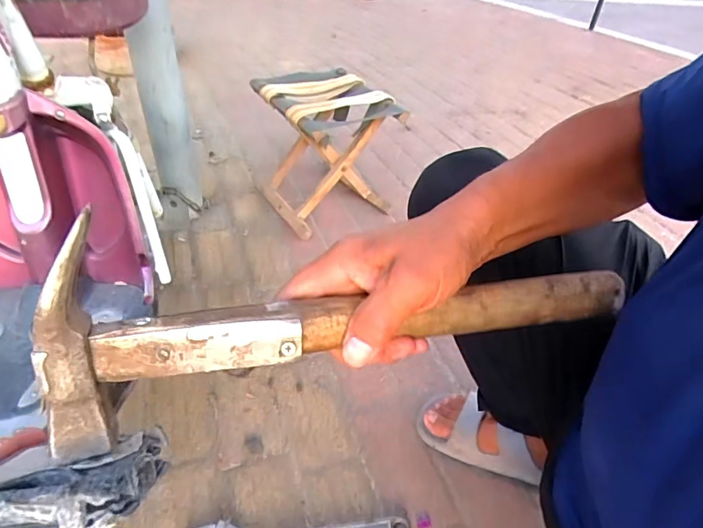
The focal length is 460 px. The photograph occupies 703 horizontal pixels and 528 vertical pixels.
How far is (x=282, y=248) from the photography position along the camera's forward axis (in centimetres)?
104.3

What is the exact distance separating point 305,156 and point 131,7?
72.5cm

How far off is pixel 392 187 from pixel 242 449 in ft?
2.77

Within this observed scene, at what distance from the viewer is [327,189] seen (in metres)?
1.12

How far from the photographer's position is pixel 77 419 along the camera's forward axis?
24.8 centimetres

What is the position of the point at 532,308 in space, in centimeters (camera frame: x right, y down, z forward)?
(13.2, 3.2, 33.5)

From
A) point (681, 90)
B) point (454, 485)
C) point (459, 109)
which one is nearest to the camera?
point (681, 90)

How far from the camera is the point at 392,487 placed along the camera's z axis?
25.54 inches

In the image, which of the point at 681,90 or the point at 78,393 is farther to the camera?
the point at 681,90

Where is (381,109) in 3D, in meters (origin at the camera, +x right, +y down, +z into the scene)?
(0.066, -0.345, 1.027)

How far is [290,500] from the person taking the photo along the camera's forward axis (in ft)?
2.07

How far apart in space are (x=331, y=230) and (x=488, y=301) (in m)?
0.82

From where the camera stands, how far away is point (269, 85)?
1.02 metres

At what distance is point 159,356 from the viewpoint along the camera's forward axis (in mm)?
255

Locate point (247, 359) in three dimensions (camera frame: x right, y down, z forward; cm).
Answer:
(-6.1, 5.6, 27.0)

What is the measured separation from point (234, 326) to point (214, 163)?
118.9cm

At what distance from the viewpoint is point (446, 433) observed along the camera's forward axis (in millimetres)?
692

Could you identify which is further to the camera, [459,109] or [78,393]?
[459,109]

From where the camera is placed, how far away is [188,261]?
1.01 m

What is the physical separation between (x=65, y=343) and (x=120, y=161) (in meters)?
0.41

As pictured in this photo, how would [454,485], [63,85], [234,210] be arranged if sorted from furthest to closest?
[234,210], [454,485], [63,85]

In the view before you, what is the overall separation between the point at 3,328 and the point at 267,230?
60.6 cm

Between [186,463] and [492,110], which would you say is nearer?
[186,463]
